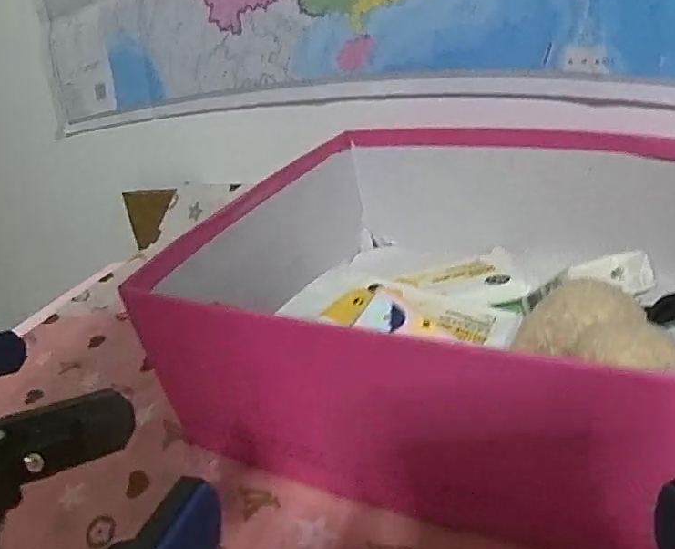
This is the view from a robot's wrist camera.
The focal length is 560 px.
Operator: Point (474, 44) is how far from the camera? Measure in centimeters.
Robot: Approximately 38 cm.
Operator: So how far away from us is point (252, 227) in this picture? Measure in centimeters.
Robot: Approximately 35 cm.
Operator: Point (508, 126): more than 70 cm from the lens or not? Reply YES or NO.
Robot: NO.
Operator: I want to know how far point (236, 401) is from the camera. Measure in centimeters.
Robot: Approximately 25 cm.
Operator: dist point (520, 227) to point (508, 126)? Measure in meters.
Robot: Approximately 0.08 m.
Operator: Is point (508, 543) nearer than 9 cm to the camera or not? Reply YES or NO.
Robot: NO.
